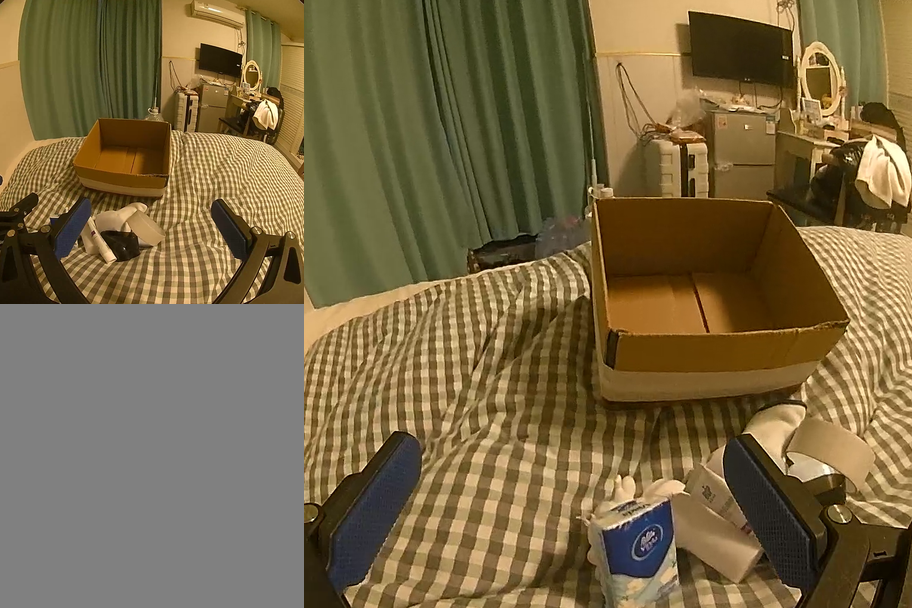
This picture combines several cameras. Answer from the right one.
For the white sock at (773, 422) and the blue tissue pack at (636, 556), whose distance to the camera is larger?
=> The white sock.
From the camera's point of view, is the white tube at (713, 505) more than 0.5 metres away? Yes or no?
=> No.
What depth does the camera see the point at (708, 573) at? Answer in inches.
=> About 7.4 inches.
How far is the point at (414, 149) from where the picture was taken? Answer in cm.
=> About 125.6 centimetres.
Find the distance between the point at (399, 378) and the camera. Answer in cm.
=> About 33.8 centimetres.
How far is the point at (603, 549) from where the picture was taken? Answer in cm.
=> About 17.0 centimetres.
